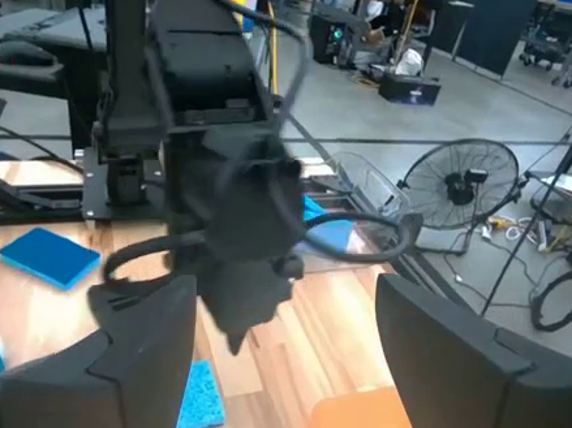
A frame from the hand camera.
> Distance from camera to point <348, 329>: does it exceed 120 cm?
no
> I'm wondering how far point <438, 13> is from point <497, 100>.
113.2 cm
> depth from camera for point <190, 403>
37.6 cm
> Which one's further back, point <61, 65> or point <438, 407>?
point <61, 65>
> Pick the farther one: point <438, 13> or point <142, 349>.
point <438, 13>
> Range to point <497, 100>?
478.1 cm
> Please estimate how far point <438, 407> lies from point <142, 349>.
5.5 cm
